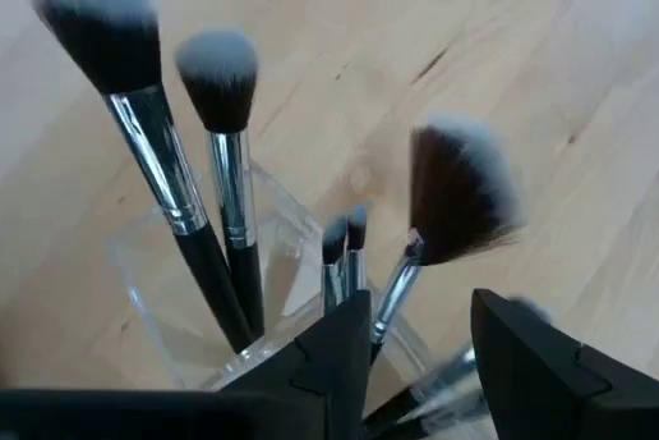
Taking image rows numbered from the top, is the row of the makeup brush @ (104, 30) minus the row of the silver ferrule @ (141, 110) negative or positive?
negative
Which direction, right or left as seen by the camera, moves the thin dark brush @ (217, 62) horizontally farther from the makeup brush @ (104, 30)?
right
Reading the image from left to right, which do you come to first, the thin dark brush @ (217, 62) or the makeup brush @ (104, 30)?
the makeup brush
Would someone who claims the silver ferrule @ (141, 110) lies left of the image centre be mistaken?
no
